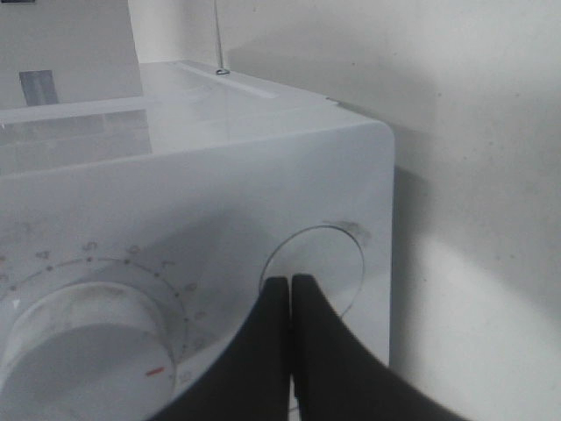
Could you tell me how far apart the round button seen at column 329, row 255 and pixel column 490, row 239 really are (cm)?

4.5

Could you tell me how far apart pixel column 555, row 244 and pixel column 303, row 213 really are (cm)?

6.2

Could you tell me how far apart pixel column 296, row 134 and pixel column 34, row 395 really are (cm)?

8.4

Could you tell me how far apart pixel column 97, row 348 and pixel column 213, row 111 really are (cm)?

8.8

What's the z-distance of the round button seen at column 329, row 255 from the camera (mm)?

129

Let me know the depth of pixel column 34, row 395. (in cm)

9.1

